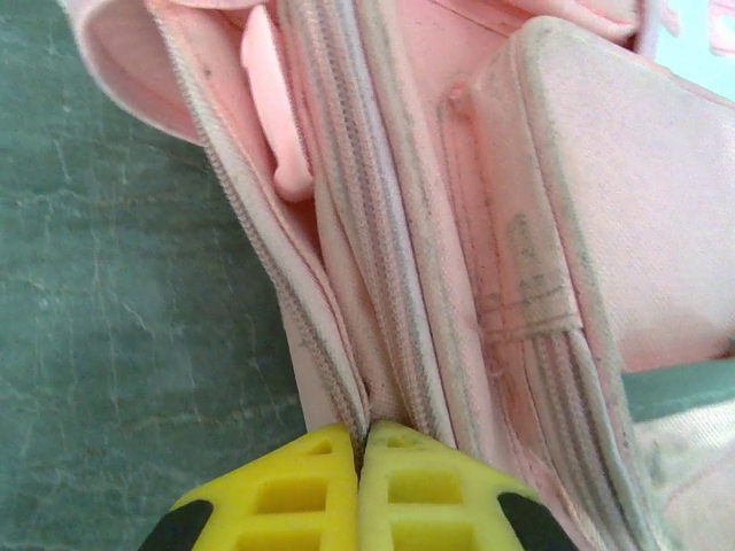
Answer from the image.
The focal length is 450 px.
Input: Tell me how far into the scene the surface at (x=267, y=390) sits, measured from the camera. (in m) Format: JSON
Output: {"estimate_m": 0.160}
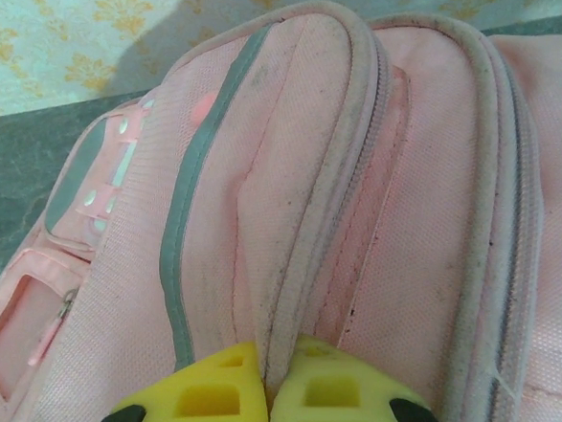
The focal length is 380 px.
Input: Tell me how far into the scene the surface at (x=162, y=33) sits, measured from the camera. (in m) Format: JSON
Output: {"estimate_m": 0.398}
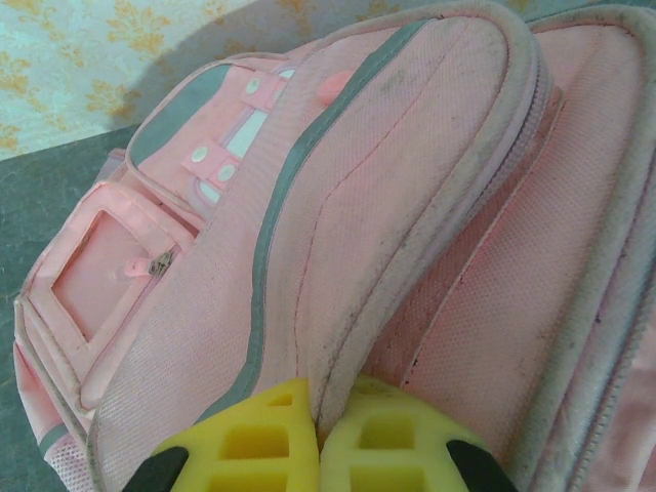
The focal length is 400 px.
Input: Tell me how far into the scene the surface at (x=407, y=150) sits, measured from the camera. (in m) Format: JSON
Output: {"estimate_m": 0.097}
